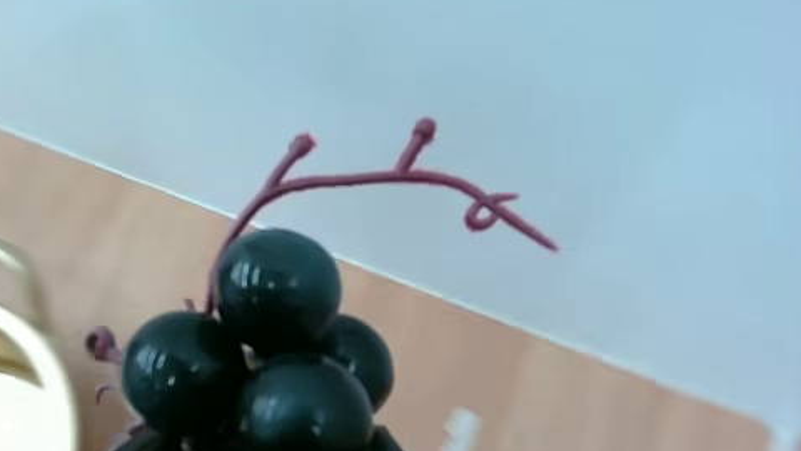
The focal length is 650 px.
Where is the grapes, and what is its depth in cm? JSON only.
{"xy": [277, 306], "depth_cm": 10.5}
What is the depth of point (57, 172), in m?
0.427
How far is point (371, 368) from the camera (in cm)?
11.6
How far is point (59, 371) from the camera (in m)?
0.293
